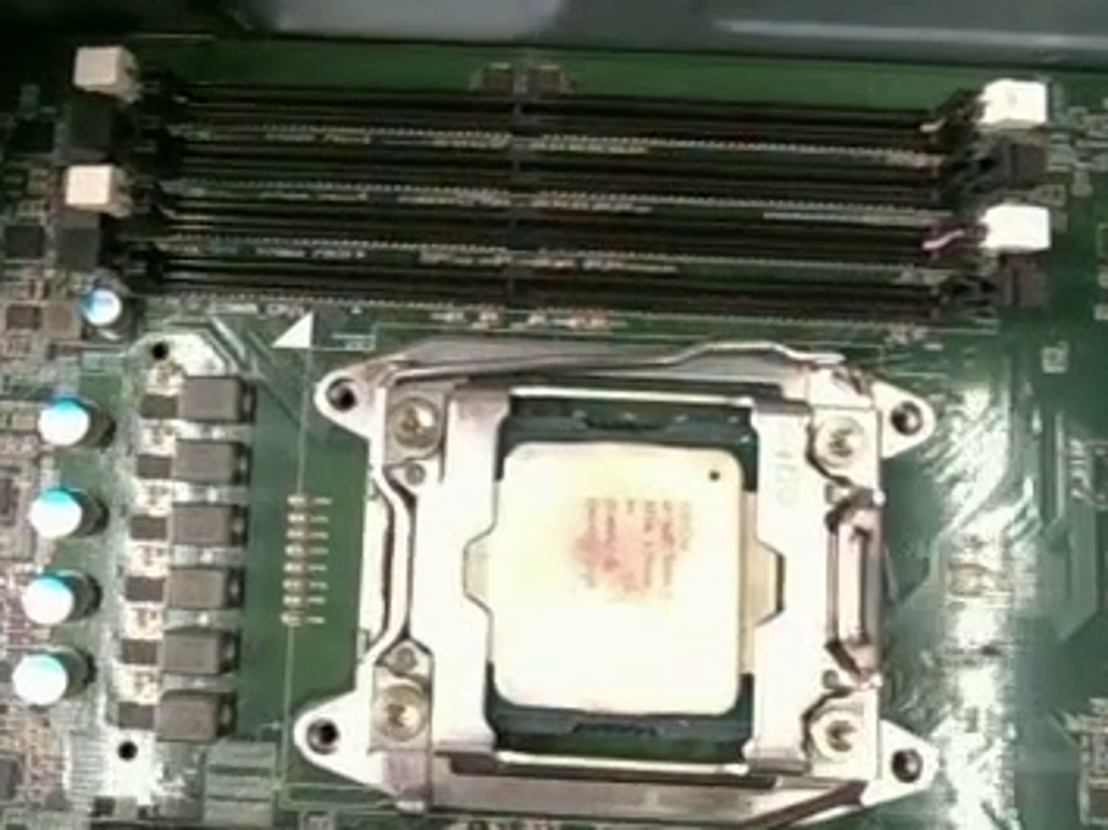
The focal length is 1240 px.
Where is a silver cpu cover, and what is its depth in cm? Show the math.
Position in the image: (583, 577)
Endpoints: (363, 577), (876, 583)
Apparent size = sqrt((876 - 363)^2 + (583 - 577)^2) = 513 px
Actual size: about 8.3 cm
Depth = focal length * actual size / apparent size = 1240 * 8.3 / 513 = 20.1 cm
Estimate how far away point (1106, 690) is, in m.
0.200
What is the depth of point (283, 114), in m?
0.213
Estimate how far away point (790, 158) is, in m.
0.212
